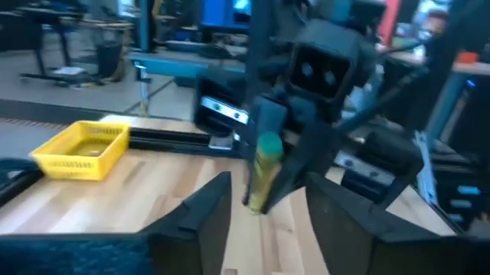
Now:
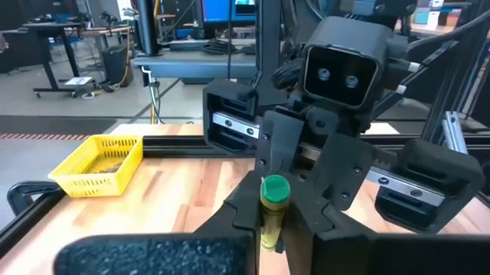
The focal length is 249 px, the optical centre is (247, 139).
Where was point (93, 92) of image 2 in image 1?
[82, 84]
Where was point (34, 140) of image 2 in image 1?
[15, 125]
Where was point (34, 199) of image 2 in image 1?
[10, 177]
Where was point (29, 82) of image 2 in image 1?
[16, 67]
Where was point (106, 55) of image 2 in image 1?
[101, 48]
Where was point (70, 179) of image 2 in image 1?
[50, 159]
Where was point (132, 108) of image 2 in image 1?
[122, 104]
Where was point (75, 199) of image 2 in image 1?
[53, 180]
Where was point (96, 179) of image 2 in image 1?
[77, 161]
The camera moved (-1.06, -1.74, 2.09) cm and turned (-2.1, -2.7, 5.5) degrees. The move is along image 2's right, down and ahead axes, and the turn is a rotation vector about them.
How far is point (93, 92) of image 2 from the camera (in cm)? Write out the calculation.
In image 1: (82, 84)
Lens distortion: small
Without the rotation = (82, 84) rotated by (2.1, 2.7, -5.5) degrees = (92, 91)
Disparity in x = 92 - 93 = -1 px, too small to triangulate
Depth by eye ≈ 352.8 cm
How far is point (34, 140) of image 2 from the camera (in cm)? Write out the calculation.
In image 1: (15, 125)
Lens distortion: small
Without the rotation = (15, 125) rotated by (2.1, 2.7, -5.5) degrees = (35, 137)
Disparity in y = 137 - 140 = -3 px, too small to triangulate
Depth by eye ≈ 236.1 cm
